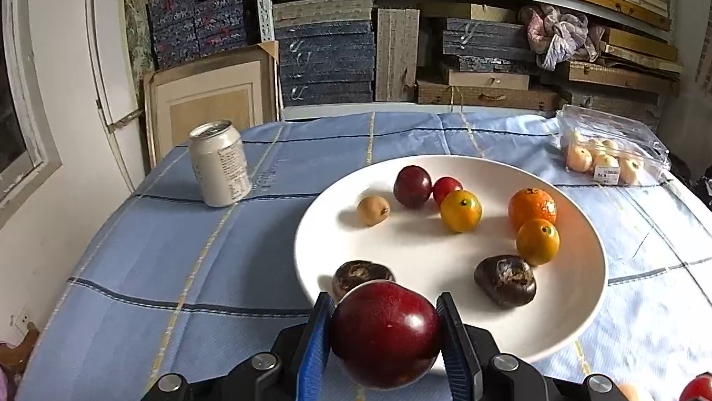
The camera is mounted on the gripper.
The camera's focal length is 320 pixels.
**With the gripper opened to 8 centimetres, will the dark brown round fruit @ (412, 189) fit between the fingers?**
Yes

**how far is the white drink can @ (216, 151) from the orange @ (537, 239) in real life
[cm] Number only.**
32.5

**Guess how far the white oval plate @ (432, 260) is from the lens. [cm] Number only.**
27.0

